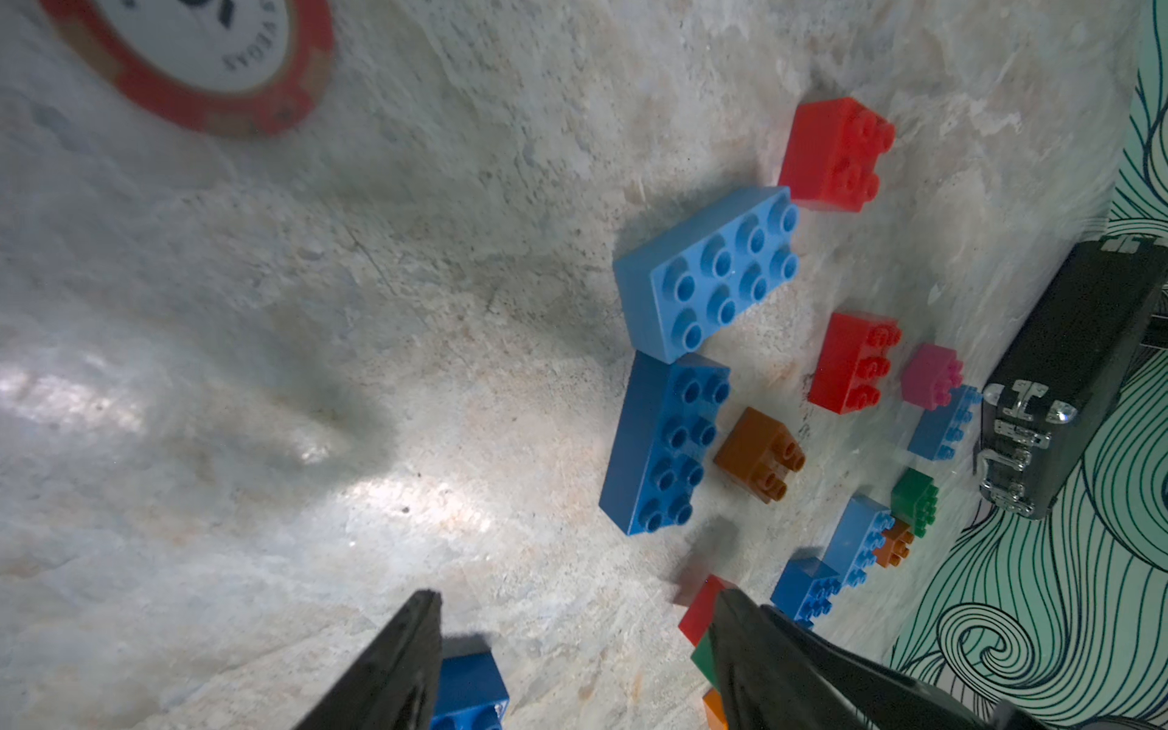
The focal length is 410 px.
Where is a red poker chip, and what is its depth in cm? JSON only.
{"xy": [195, 62], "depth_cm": 7.1}
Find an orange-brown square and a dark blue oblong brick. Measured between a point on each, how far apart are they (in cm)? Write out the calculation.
Orange-brown square: at (757, 451), depth ≈ 19.2 cm
Dark blue oblong brick: at (667, 441), depth ≈ 14.3 cm
Gap across the image ≈ 5.4 cm
Depth gap = 19.2 - 14.3 = 4.9 cm
Total distance = √(gap across the image² + depth gap²) = √(5.4² + 4.9²) = 7.3 cm
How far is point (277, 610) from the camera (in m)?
0.112
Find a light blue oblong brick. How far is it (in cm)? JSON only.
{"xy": [709, 265], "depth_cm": 12.6}
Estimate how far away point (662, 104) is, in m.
0.125
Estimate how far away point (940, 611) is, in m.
0.659
